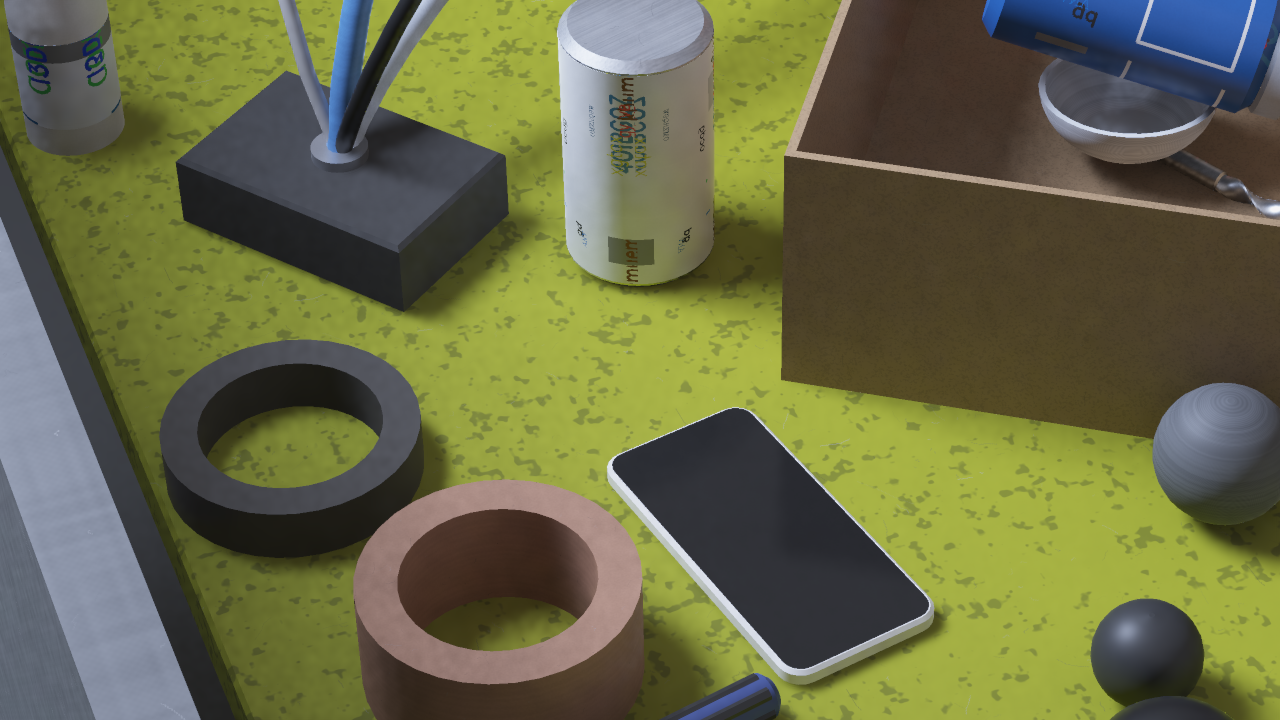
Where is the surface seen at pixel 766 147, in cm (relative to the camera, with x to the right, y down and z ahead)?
(5.8, -9.8, 151.4)

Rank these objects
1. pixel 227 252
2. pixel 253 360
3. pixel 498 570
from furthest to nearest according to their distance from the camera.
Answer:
pixel 227 252 → pixel 253 360 → pixel 498 570

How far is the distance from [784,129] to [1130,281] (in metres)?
0.26

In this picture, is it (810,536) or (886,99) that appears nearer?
(810,536)

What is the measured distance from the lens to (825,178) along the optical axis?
1.31 metres

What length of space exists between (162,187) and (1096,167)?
0.43m

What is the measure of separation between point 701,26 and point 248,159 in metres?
0.22

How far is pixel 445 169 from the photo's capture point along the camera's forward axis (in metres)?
1.45

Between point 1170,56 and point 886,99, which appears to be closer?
point 1170,56

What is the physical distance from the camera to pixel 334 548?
1.32m

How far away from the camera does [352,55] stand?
4.686 feet

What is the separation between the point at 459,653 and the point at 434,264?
10.77 inches

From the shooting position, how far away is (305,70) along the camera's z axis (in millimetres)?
1435

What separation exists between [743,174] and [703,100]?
0.381ft

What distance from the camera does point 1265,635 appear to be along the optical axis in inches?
50.12

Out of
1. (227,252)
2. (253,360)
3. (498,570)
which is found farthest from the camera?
(227,252)

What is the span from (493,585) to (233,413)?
0.15 meters

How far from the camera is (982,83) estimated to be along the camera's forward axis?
60.77 inches

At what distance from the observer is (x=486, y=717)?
1.21 meters

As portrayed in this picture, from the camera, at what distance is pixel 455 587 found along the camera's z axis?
1.28 m

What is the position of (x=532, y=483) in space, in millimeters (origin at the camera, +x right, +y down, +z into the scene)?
(-42, 48, 1275)

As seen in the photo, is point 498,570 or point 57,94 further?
point 57,94

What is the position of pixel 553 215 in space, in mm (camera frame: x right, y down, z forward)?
(-39, -65, 1479)
